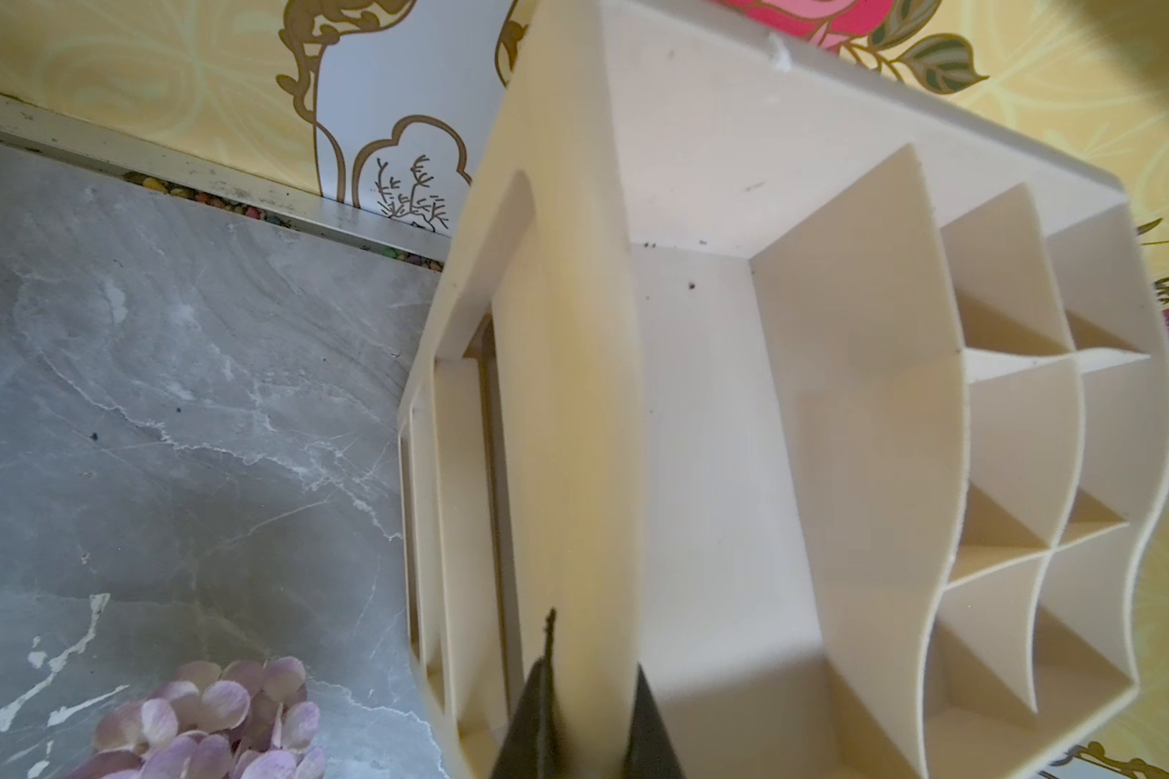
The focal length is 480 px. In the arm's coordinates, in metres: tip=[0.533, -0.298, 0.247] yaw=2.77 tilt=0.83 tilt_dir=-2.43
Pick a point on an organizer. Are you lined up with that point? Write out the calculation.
Organizer: pixel (790, 424)
Where the gripper would land if it went straight down: (465, 623)
Offset right in the image ~ 0.108 m
Offset up in the image ~ 0.067 m
Image right, in the arm's axes = (cos(yaw), sin(yaw)) = (cos(2.77), sin(2.77)) = (-0.932, 0.363)
Image up, in the arm's axes = (-sin(yaw), cos(yaw)) = (-0.363, -0.932)
Move = offset right * image right + offset up * image up = 0.108 * (-0.932, 0.363) + 0.067 * (-0.363, -0.932) = (-0.125, -0.023) m
Target = tip + move = (0.533, -0.298) + (-0.125, -0.023) = (0.408, -0.321) m
Length of the move = sqrt((-0.125)**2 + (-0.023)**2) = 0.127 m
Lined up (within 0.02 m)? 0.127 >= 0.02, so no
